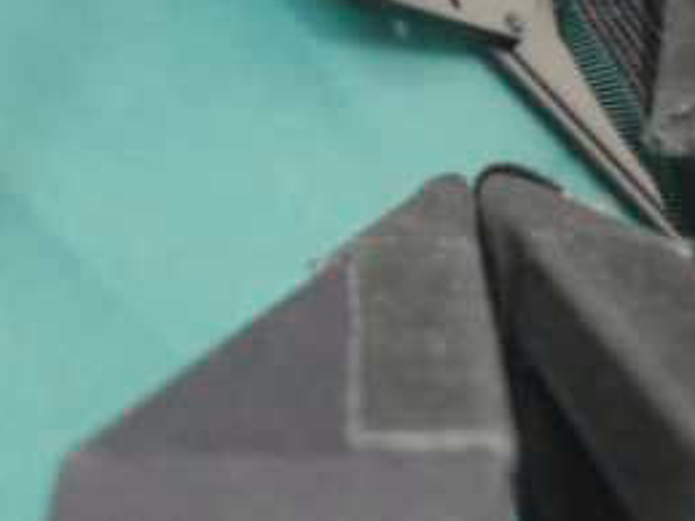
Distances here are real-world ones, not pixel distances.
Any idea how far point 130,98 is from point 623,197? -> 243 millimetres
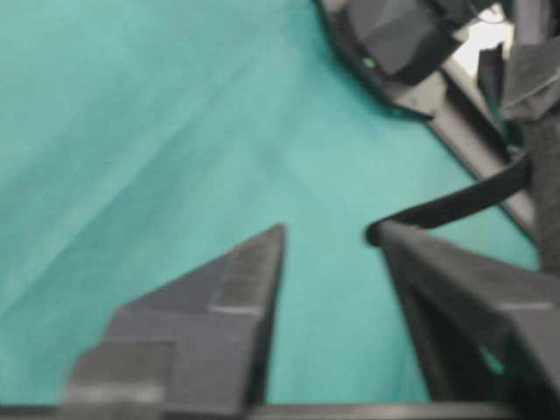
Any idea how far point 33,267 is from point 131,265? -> 53 millimetres
